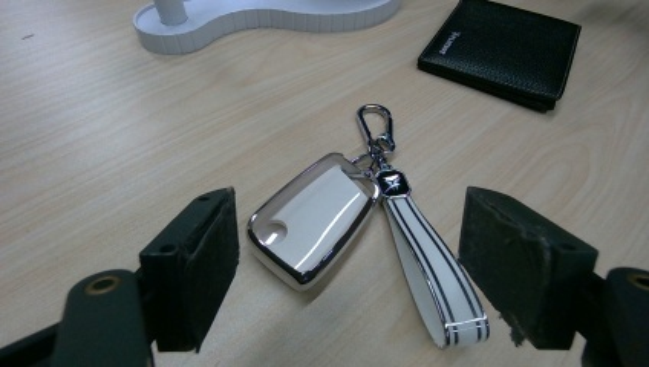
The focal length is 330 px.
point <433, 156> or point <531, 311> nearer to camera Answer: Point <531, 311>
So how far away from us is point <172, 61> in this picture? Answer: 23.7 cm
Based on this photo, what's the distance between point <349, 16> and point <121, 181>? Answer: 20.8 cm
